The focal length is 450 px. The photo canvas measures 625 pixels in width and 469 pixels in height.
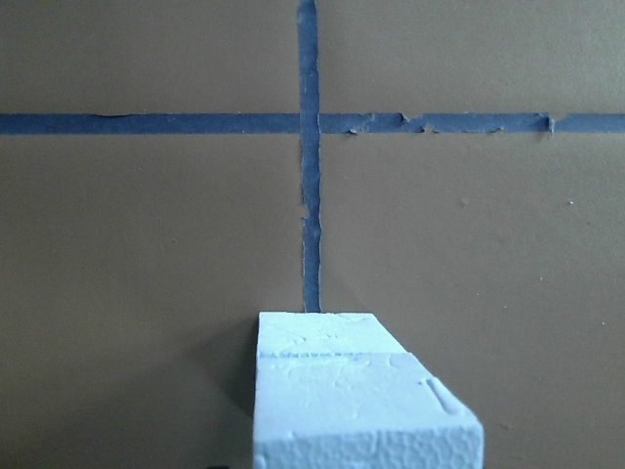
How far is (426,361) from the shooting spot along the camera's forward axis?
0.244 metres

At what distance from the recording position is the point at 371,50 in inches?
8.95

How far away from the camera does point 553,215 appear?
243mm

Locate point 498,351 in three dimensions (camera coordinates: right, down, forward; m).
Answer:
(0.101, 0.062, 0.247)

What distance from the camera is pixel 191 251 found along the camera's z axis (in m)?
0.228

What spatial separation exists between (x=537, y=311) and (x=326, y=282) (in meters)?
0.117

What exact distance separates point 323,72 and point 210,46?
5.6 cm

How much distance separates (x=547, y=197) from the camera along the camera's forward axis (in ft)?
0.794

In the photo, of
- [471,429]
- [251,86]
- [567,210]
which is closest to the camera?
[471,429]

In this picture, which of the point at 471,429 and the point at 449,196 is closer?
the point at 471,429

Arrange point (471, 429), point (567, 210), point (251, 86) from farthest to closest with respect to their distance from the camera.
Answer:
point (567, 210), point (251, 86), point (471, 429)

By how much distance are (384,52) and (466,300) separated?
13.5cm

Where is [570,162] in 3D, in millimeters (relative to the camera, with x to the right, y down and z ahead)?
(137, -40, 241)

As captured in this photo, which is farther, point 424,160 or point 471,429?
point 424,160

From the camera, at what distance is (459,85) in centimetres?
23.3

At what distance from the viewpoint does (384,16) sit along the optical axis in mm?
226

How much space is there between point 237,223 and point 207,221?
0.015m

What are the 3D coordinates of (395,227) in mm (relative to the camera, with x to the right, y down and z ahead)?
(43, -5, 236)

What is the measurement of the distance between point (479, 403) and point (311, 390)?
0.151 meters

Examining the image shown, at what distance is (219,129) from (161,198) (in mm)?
44

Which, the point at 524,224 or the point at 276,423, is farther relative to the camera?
the point at 524,224

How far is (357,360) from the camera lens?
16.5 cm

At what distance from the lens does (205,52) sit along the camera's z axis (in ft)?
0.722
